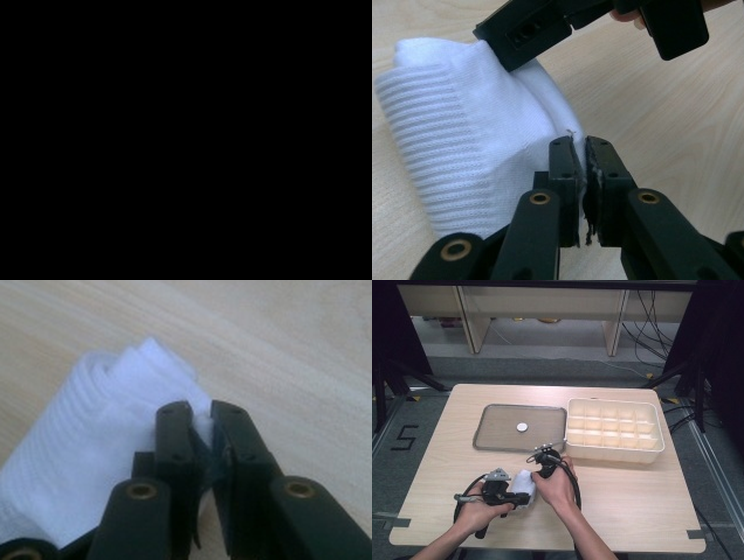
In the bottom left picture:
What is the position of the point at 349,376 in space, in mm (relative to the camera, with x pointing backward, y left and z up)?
(-134, -58, 16)

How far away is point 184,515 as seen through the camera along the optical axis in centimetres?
7.5

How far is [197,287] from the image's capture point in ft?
0.514

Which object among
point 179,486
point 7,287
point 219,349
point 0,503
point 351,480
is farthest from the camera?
point 7,287

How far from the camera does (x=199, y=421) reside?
0.312 feet

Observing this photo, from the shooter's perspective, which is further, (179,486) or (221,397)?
(221,397)

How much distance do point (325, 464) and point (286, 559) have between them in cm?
7.5

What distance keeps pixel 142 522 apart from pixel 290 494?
27mm

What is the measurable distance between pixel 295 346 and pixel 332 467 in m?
0.047

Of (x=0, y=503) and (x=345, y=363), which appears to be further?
(x=345, y=363)

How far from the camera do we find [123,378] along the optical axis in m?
0.094

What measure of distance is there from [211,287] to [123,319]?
4.1 centimetres

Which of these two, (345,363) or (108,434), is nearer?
(108,434)

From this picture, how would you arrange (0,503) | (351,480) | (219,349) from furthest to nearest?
(219,349), (351,480), (0,503)

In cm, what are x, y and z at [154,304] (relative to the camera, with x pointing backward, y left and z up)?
(-16.0, 1.4, 5.1)

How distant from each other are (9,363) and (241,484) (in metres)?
0.146

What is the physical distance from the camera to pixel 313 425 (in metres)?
0.134

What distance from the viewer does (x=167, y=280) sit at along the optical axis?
0.161 metres

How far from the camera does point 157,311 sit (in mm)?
159

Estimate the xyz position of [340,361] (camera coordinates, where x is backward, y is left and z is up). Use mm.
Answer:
(-136, -56, 21)

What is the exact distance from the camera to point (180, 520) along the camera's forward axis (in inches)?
2.96

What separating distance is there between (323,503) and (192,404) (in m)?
0.044

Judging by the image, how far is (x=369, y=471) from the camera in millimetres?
127
